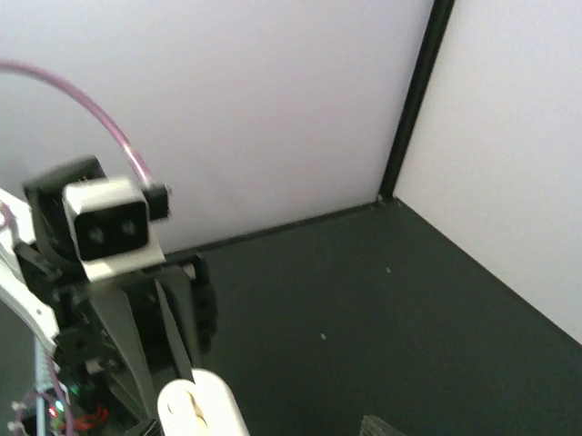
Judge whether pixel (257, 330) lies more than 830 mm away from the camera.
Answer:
nope
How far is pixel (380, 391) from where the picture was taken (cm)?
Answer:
roughly 60.0 cm
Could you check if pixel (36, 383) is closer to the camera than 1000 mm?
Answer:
yep
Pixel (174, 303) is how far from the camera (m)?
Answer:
roughly 0.230 m
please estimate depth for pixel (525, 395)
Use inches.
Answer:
roughly 24.8 in
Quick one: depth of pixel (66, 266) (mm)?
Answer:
roughly 272 mm
